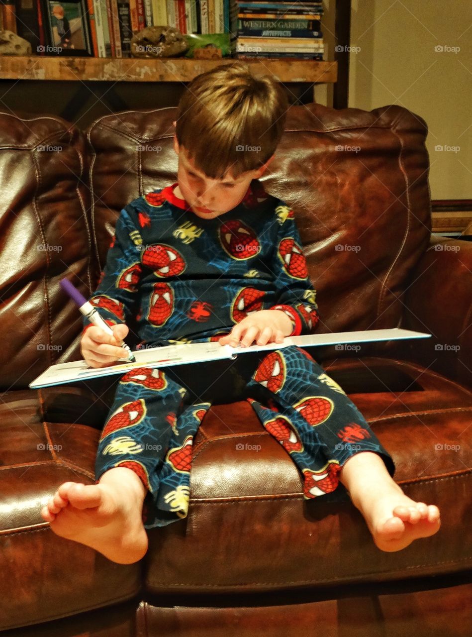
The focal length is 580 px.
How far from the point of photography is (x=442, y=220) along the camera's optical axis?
93.3 inches

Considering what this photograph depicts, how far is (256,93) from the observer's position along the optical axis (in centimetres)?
119

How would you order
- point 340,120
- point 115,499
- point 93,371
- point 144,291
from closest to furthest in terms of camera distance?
point 115,499
point 93,371
point 144,291
point 340,120

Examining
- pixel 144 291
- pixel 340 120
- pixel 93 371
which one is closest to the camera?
pixel 93 371

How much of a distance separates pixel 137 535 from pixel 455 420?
617 millimetres

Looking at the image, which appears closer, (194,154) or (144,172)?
(194,154)

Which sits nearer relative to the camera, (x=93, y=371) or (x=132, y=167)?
(x=93, y=371)

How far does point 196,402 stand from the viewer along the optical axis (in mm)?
1163

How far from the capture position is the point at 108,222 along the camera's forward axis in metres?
1.45

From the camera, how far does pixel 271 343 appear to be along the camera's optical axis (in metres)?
1.14

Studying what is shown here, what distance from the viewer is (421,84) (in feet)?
7.54

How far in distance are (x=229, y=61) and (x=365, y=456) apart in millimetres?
1391

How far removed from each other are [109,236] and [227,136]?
458 mm

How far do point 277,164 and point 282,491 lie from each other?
2.76 ft

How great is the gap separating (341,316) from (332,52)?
4.07 ft

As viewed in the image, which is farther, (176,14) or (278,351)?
(176,14)

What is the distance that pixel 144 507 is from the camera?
0.89 metres

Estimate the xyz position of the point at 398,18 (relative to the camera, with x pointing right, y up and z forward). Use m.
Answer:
(0.61, 1.14, 2.21)

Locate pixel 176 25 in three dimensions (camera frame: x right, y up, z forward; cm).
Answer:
(-20, 96, 192)

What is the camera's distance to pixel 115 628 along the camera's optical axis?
37.8 inches

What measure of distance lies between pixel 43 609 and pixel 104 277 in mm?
653

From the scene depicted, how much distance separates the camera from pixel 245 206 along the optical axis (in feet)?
4.32

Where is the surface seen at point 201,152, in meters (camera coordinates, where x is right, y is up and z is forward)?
(-0.07, 0.32, 1.13)
